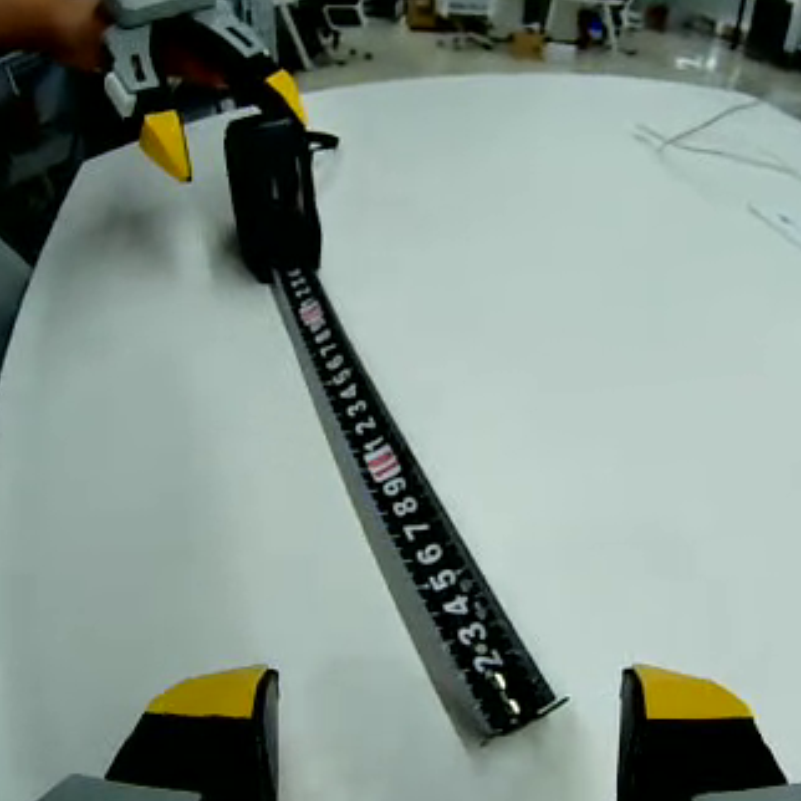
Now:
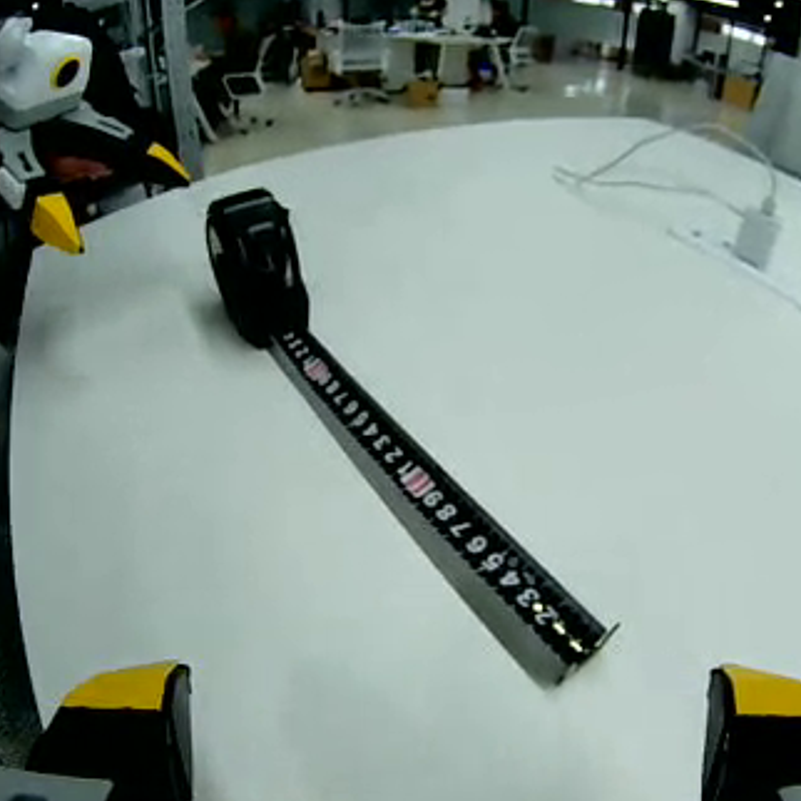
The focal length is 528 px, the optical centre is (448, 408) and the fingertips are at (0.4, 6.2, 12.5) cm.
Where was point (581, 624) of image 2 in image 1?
[527, 681]
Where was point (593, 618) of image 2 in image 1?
[542, 678]
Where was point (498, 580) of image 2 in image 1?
[442, 605]
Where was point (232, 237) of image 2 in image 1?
[246, 162]
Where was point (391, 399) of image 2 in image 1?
[384, 358]
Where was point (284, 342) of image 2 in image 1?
[287, 278]
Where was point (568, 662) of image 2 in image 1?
[496, 727]
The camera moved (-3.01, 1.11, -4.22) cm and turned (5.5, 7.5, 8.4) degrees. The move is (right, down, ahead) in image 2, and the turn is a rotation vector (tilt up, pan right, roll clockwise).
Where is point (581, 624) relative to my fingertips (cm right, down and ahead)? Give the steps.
Same point in image 1: (527, 681)
Lens distortion: large, but it has little effect on this depth
Corrected for the turn = (527, 681) rotated by (-5.5, -7.5, -8.4) degrees = (504, 733)
Shift in y = 733 - 624 = 109 px
Pixels from centre = 733 - 408 = 325 px
Depth = (focal length * move down - pixels from centre * move ahead) / shift = (528 * 1.11 - 325 * (-4.22)) / 109 = (586.08 - (-1371.5)) / 109 = 1957.58 / 109 = 18.0 cm
Right of the camera ≈ 4.9 cm
Down from the camera ≈ 8.0 cm
Offset = (right, down, depth) - fingertips = (4.9, 8.0, 18.0) - (0.4, 6.2, 12.5) = (4.5, 1.8, 5.5) cm
Between the fingers? no
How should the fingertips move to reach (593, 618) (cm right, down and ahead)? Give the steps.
Same point in image 1: (542, 678)
Lens distortion: large, but it has little effect on this depth
Corrected for the turn = (542, 678) rotated by (-5.5, -7.5, -8.4) degrees = (519, 726)
Shift in y = 726 - 618 = 108 px
Pixels from centre = 726 - 408 = 318 px
Depth = (focal length * move down - pixels from centre * move ahead) / shift = (528 * 1.11 - 318 * (-4.22)) / 108 = (586.08 - (-1341.96)) / 108 = 1928.04 / 108 = 17.9 cm
Right of the camera ≈ 5.3 cm
Down from the camera ≈ 7.7 cm
Offset = (right, down, depth) - fingertips = (5.3, 7.7, 17.9) - (0.4, 6.2, 12.5) = (4.9, 1.5, 5.4) cm
Between the fingers? no
